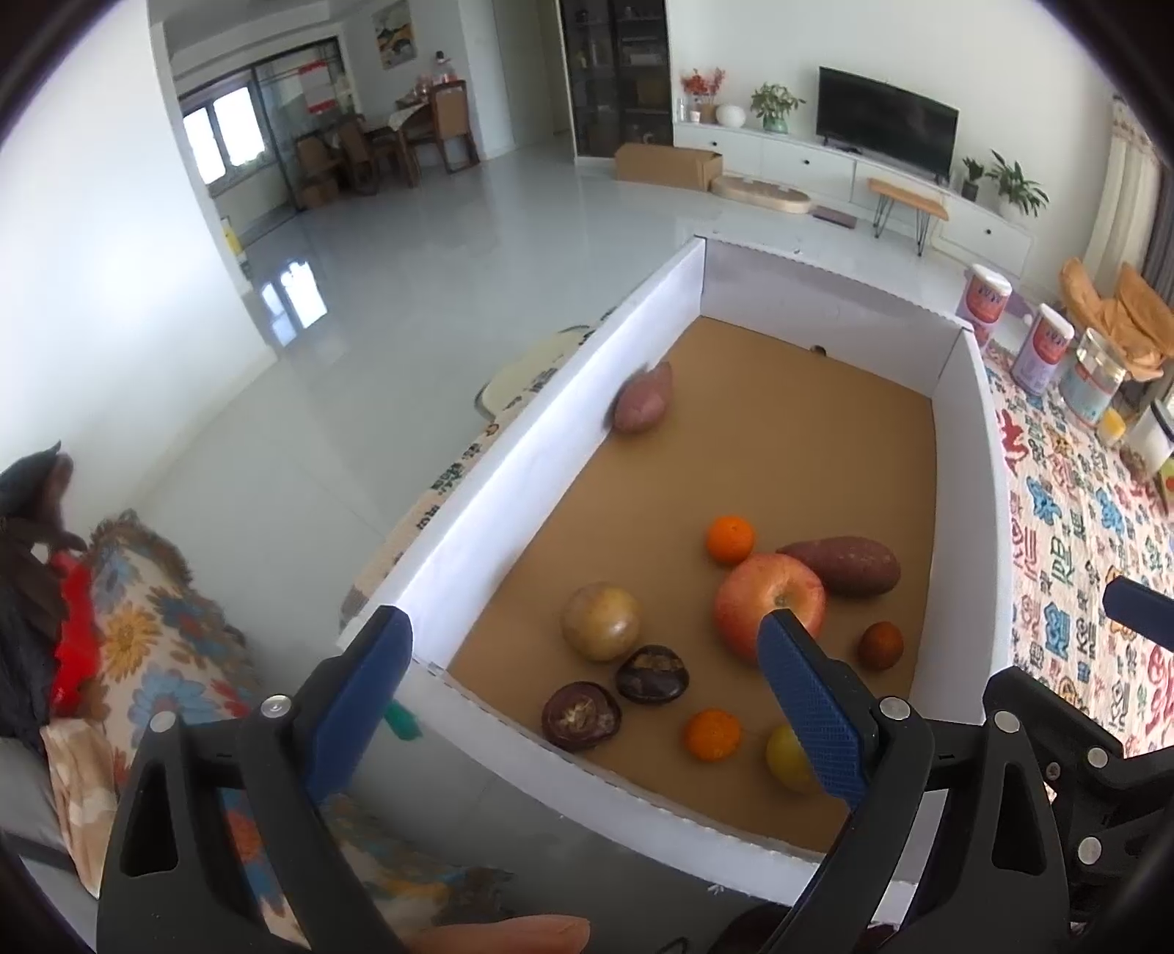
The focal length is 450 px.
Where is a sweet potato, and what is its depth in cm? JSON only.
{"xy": [850, 564], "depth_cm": 24.9}
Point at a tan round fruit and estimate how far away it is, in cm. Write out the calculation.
Location: (601, 617)
Opposite edges: (561, 622), (639, 622)
Size in the image = 639 - 561 = 78 px
Real size ≈ 4.4 cm
Depth = focal length · real size / size in the image = 450 · 4.4 / 78 = 25.4 cm
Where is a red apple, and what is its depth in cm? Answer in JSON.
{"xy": [764, 584], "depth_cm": 22.9}
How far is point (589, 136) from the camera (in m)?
2.548
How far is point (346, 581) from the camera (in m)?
0.921
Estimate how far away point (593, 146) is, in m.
2.594
